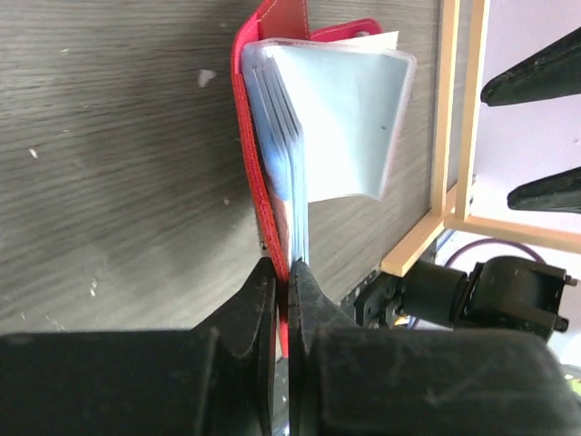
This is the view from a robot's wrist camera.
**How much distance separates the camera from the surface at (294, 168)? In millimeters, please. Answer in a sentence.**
Along the camera's viewing axis, the surface at (294, 168) is 112 mm out.

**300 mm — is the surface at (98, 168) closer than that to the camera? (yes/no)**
yes

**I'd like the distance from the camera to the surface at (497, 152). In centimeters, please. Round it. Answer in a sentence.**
Seen from the camera, the surface at (497, 152) lies at a depth of 62 cm.

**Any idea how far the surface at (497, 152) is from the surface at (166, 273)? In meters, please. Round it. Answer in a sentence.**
The Euclidean distance from the surface at (497, 152) to the surface at (166, 273) measures 0.60 m.

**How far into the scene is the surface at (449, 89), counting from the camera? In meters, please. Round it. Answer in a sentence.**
The estimated depth of the surface at (449, 89) from the camera is 0.41 m.

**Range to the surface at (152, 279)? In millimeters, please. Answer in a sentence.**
Seen from the camera, the surface at (152, 279) lies at a depth of 170 mm.

